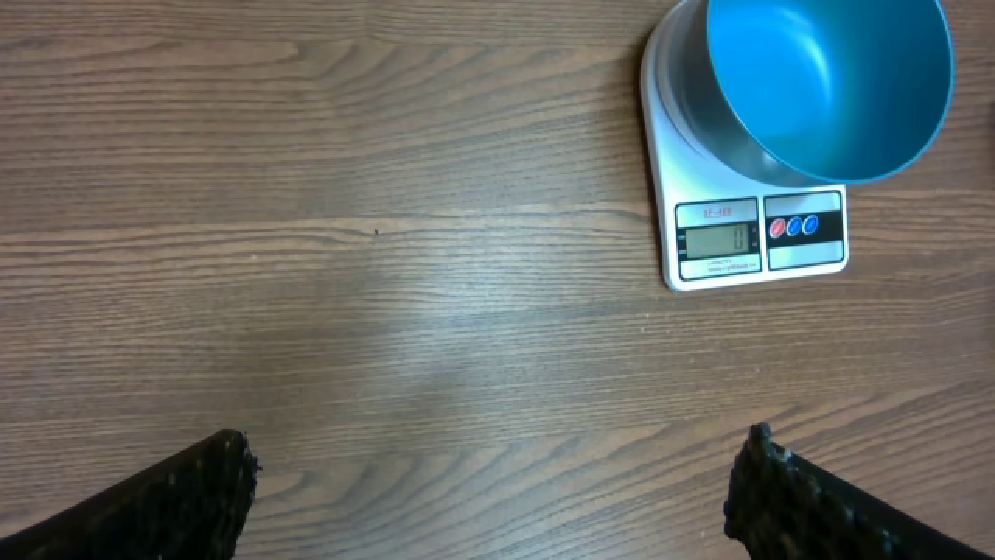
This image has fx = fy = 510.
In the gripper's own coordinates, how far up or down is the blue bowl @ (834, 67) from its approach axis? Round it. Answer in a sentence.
In the end effector's frame, the vertical correction needed to align with the blue bowl @ (834, 67) is 0.05 metres up.
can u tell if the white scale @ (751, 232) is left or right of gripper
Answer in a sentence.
To reach the white scale @ (751, 232), the hand has to go right.
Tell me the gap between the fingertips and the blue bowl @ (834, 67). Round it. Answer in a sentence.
The blue bowl @ (834, 67) is located 0.41 metres from the end effector's fingertips.
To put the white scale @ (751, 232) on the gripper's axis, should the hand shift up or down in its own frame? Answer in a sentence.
In the gripper frame, pointing straight at the white scale @ (751, 232) requires the gripper to move down.
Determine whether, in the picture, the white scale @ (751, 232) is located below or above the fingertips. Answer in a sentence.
The white scale @ (751, 232) appears above the fingertips in the picture.
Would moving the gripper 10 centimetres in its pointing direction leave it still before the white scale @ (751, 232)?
Yes
